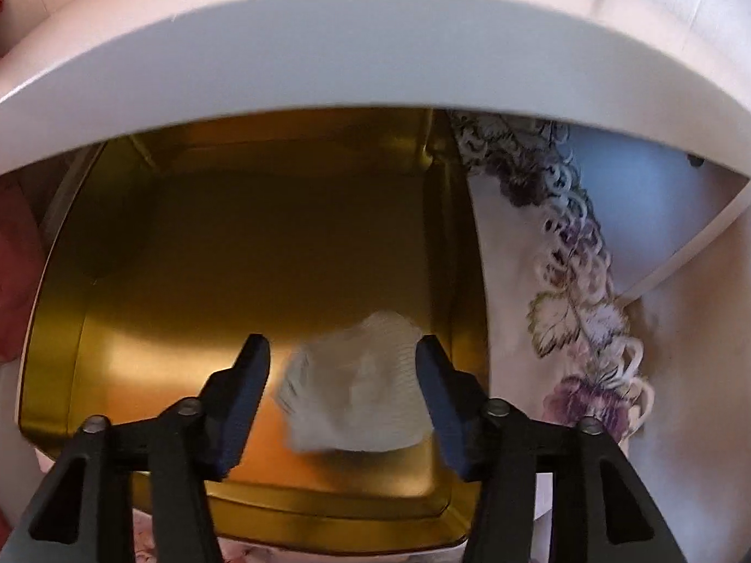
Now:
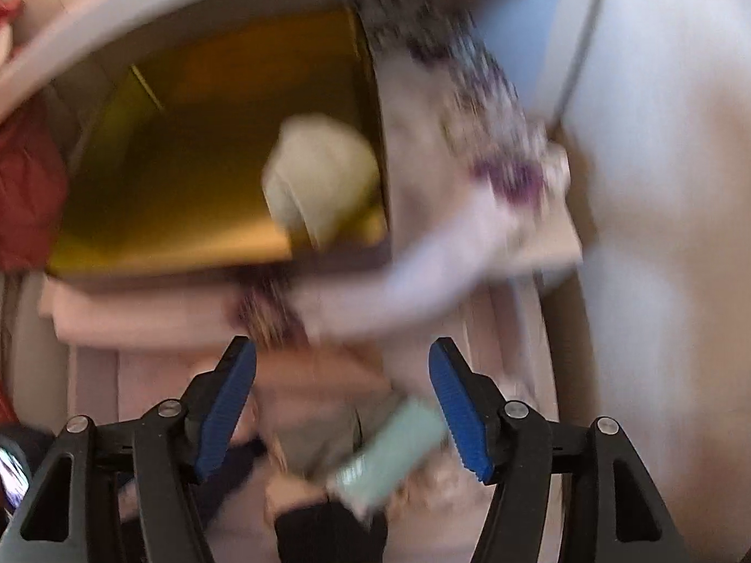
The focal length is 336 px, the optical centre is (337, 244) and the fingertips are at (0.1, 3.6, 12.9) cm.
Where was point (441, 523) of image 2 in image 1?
out of view
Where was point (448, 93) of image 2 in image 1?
[541, 260]
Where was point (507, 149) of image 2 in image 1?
[598, 364]
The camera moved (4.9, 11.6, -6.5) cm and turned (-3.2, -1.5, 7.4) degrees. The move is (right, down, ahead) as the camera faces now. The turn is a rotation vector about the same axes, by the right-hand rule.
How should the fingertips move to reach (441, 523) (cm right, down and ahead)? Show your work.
Same point in image 1: out of view, so can't triangulate
Depth ~ 20.6 cm
Right of the camera ~ 9.1 cm
Down from the camera ~ 24.5 cm
Offset = (right, down, depth) - fingertips = (9.1, 24.5, 20.6) - (0.1, 3.6, 12.9) = (9.0, 20.9, 7.7) cm
Between the fingers? no
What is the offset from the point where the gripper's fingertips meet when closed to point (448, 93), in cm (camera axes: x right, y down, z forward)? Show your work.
Same point in image 1: (541, 260)
Lens distortion: too large to triangulate
Depth ~ 26.3 cm
Right of the camera ~ 9.8 cm
Down from the camera ~ -13.3 cm
Offset = (right, down, depth) - fingertips = (9.8, -13.3, 26.3) - (0.1, 3.6, 12.9) = (9.7, -16.9, 13.4) cm
Between the fingers? no
